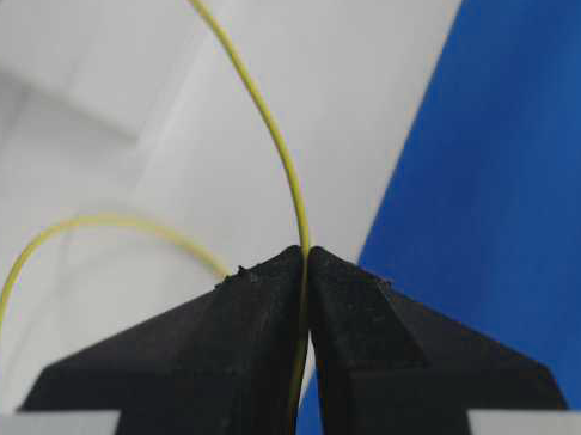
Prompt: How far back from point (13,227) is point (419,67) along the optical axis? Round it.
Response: 5 centimetres

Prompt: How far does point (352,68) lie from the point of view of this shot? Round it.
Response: 28 centimetres

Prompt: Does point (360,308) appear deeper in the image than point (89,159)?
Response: no

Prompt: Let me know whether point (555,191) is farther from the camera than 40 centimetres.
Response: no

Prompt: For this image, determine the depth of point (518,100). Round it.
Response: 31 centimetres

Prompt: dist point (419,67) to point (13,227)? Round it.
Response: 16 centimetres

